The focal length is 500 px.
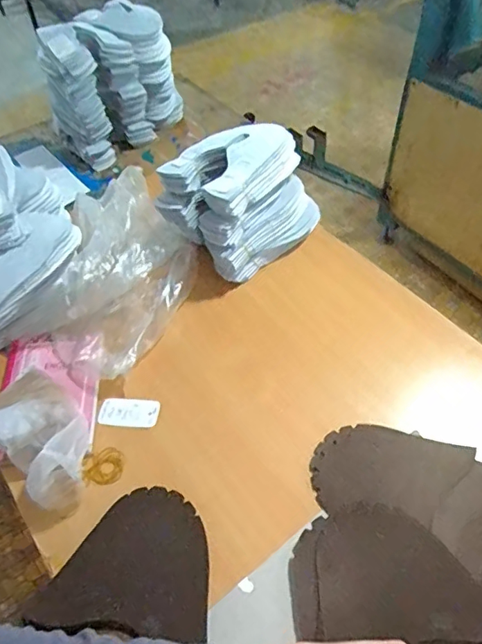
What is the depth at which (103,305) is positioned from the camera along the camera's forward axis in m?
0.93

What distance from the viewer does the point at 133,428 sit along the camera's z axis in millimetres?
839

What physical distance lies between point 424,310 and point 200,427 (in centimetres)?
52.6

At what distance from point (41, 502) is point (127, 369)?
24.9 cm

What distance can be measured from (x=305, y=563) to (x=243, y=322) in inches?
16.55

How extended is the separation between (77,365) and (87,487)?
21.9 cm

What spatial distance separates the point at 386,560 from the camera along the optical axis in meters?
0.67

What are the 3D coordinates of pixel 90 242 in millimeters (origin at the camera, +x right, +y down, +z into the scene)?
(-280, -146, 943)

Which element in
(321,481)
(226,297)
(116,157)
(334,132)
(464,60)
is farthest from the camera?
(334,132)

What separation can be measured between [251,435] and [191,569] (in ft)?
0.77

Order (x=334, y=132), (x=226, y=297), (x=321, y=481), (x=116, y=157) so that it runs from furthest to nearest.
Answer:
(x=334, y=132), (x=116, y=157), (x=226, y=297), (x=321, y=481)

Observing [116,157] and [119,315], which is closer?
[119,315]

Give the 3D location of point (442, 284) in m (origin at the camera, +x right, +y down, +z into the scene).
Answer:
(0.761, -0.141, 1.900)

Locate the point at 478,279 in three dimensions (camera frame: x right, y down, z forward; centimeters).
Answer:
(82.8, -15.0, 175.9)

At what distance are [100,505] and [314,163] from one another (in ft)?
3.90

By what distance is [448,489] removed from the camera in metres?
0.74

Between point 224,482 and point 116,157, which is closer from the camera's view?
point 224,482

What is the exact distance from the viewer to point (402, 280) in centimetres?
199.3

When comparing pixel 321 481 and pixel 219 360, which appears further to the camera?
pixel 219 360

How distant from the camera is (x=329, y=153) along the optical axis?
2.42m

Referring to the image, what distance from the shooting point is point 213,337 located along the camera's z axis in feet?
3.01

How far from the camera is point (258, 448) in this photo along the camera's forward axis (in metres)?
0.85

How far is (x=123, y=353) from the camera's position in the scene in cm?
88.8
